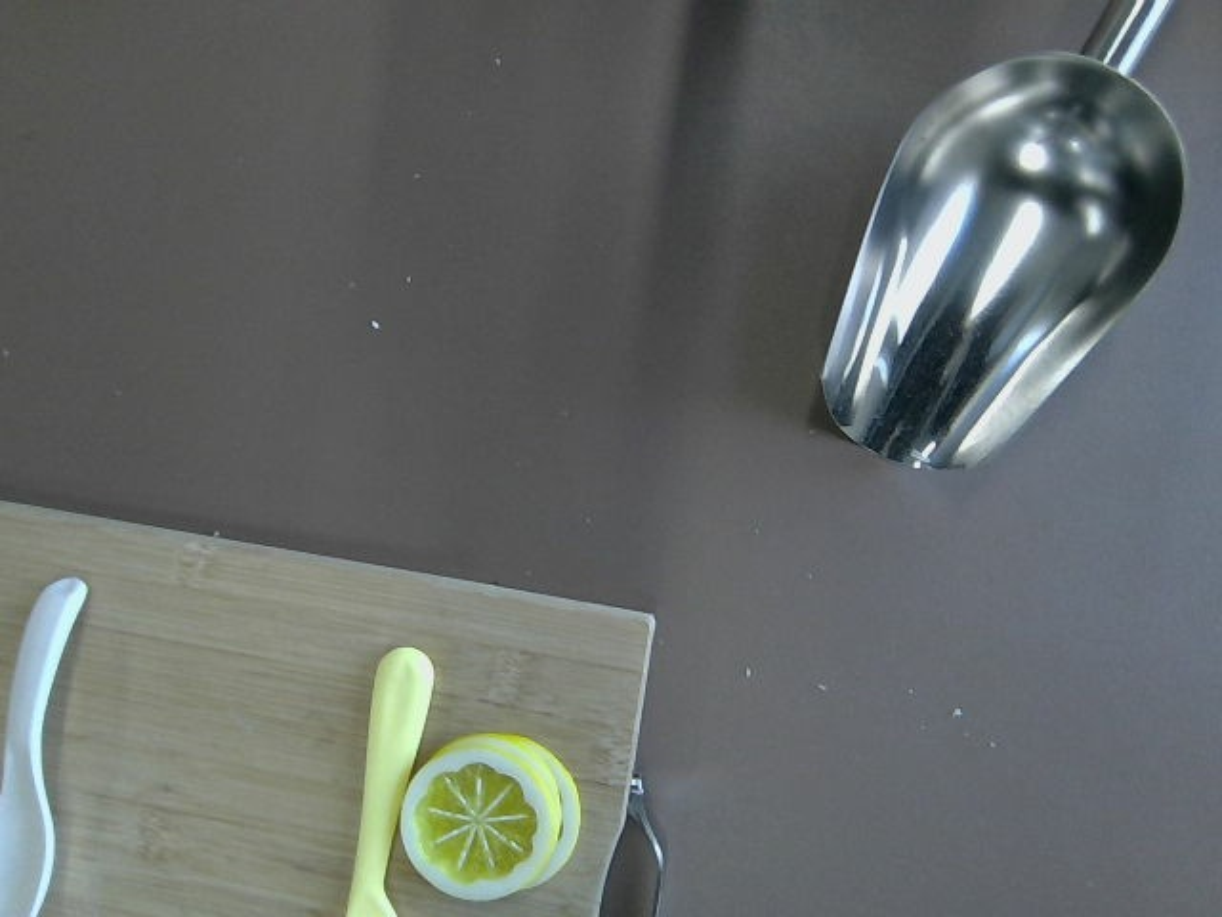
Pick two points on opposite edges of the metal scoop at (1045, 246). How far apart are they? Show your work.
Real span ≈ 9.7 cm
Edge pixels: (908, 136), (1122, 308)
Span in pixels = √((1122 - 908)² + (308 - 136)²) = 275 px
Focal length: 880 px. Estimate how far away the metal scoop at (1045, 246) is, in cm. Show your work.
Depth = focal length × real span / span in pixels = 880 × 9.7 / 275 = 31.0 cm
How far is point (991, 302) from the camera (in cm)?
32.0
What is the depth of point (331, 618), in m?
0.35
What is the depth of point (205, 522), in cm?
37.4
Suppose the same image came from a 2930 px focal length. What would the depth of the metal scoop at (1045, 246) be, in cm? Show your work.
Depth = focal length × real span / span in pixels = 2930 × 9.7 / 275 = 103.3 cm
